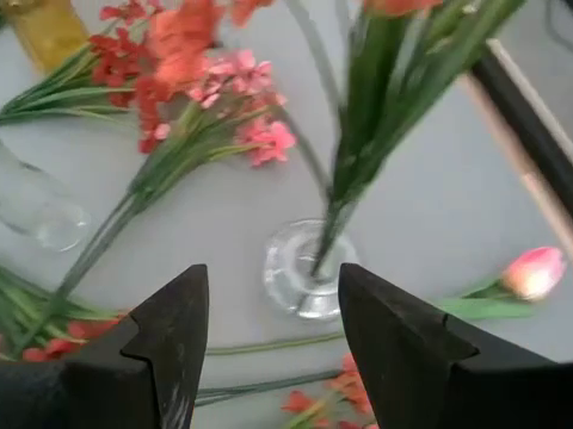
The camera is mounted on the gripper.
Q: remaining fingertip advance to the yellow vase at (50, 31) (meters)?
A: 0.298 meters
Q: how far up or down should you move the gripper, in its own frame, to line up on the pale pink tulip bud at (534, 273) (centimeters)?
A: Down 9.4 centimeters
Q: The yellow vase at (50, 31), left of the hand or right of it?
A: Left
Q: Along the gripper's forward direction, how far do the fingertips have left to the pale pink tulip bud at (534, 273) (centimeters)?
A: 17.3 centimeters
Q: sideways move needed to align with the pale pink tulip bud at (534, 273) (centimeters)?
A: Right 22.5 centimeters
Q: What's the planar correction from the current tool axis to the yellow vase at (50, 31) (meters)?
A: Left 0.186 meters, up 0.092 meters
